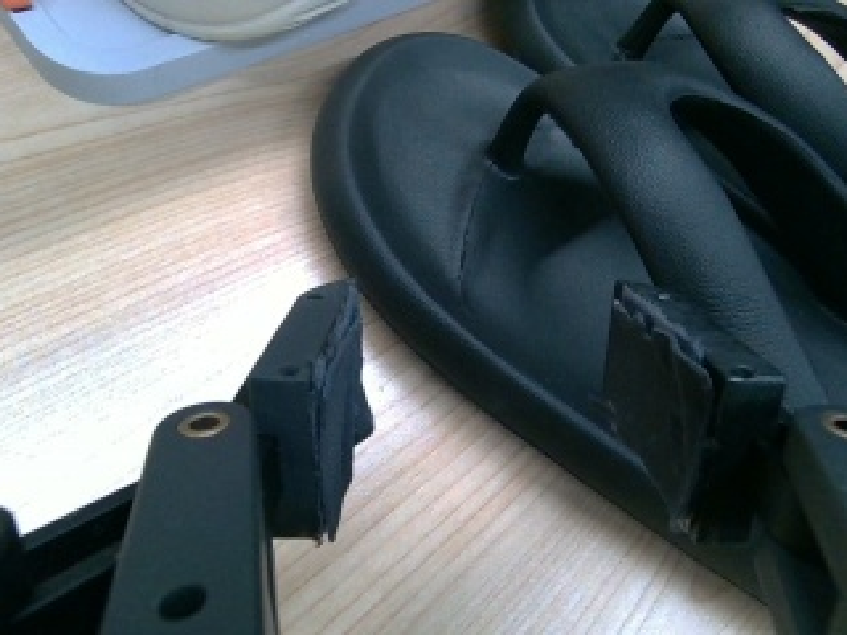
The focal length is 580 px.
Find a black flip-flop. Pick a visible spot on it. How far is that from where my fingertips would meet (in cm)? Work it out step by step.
Where the fingertips would meet: at (480, 327), depth ≈ 11.2 cm
Black flip-flop: at (493, 223), depth ≈ 17.4 cm
Ahead = object depth − fingertip depth = 17.4 − 11.2 = 6.2 cm
Right of the fingertips ≈ 1.0 cm
Down from the fingertips ≈ -3.0 cm
Total distance = √(ahead² + right² + down²) = √(6.2² + 1.0² + (-3.0)²) = 7.0 cm
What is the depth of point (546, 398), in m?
0.15
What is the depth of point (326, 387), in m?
0.08
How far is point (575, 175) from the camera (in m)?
0.19
